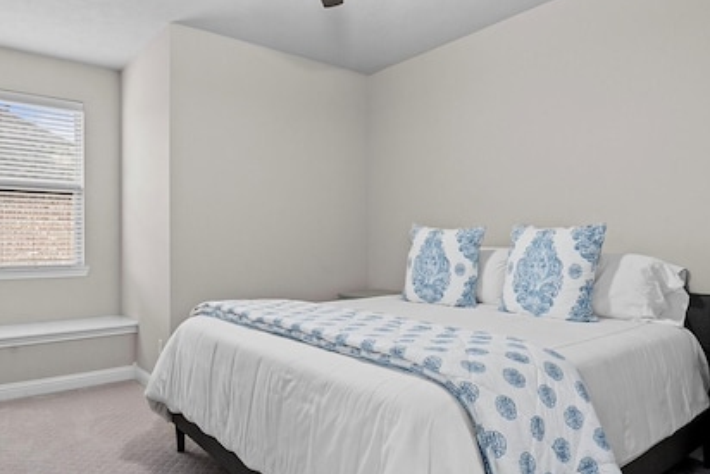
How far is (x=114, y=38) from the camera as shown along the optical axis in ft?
12.9

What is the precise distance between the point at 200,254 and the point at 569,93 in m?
2.65

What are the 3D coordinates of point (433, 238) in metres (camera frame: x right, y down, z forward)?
(0.49, 0.02, 3.31)

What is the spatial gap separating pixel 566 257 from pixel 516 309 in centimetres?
36

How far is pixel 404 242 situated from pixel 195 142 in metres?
1.81

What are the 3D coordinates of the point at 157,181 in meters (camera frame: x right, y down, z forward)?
(-1.41, -0.39, 3.84)

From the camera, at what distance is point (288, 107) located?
4.28 m

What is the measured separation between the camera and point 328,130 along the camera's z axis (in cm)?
454

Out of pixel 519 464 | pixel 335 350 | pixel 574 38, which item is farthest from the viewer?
pixel 574 38

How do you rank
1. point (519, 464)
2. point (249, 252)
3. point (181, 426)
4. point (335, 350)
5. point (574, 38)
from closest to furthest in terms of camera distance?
point (519, 464)
point (335, 350)
point (181, 426)
point (574, 38)
point (249, 252)

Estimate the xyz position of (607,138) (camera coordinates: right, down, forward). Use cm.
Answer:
(146, -56, 308)

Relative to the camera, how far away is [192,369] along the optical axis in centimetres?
242

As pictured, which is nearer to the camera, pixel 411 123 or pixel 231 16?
pixel 231 16

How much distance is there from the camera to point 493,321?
2.50 metres

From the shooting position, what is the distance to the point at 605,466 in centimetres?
158

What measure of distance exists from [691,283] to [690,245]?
0.20 m

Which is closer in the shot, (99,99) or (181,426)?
(181,426)

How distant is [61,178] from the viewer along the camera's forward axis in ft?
14.2

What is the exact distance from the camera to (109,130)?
4.57 metres

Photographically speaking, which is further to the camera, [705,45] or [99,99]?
[99,99]

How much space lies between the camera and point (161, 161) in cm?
379

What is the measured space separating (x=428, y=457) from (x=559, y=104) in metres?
2.67

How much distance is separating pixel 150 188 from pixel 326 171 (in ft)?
4.60
